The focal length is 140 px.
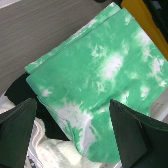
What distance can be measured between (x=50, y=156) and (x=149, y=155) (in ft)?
0.750

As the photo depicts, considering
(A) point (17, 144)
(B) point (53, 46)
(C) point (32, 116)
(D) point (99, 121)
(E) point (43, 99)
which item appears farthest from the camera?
(B) point (53, 46)

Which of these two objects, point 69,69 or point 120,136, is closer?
point 120,136

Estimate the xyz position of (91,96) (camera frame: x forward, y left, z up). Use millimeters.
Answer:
(256, -14, -24)

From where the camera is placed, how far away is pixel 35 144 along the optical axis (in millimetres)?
247

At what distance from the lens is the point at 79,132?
23.7 cm

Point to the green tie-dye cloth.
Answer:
(103,73)

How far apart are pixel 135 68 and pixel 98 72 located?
0.314 ft

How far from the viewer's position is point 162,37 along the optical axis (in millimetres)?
372

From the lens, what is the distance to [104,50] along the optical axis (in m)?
0.278

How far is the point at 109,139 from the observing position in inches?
9.95

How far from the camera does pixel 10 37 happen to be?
1.235 feet

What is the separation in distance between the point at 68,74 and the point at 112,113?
12.6 centimetres

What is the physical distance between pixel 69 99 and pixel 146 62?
0.197 metres

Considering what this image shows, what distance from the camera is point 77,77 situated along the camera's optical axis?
0.249 metres

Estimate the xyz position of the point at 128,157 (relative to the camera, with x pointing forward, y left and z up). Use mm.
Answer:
(99, -32, -52)

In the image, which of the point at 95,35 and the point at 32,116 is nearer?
the point at 32,116

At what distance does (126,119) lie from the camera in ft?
0.333
